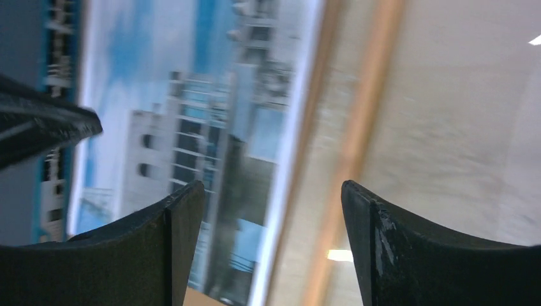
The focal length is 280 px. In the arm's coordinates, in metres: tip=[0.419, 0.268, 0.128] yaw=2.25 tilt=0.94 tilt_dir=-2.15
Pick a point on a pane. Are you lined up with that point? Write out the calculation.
Pane: at (186, 159)
Spot straight below the gripper: (321, 171)
Error right in the image ≈ -0.150 m
Error up in the image ≈ 0.009 m
Image right, in the arm's axes = (cos(yaw), sin(yaw)) = (cos(2.25), sin(2.25)) = (-0.628, 0.778)
Image up, in the arm's axes = (-sin(yaw), cos(yaw)) = (-0.778, -0.628)
Move = error right · image right + error up · image up = -0.150 · (-0.628, 0.778) + 0.009 · (-0.778, -0.628) = (0.087, -0.122) m
Goal = tip + move = (0.419, 0.268) + (0.087, -0.122) = (0.506, 0.146) m
Distance to move = √(0.087² + (-0.122)²) = 0.150 m
Lined up (within 0.02 m)? 0.150 ≥ 0.02, so no
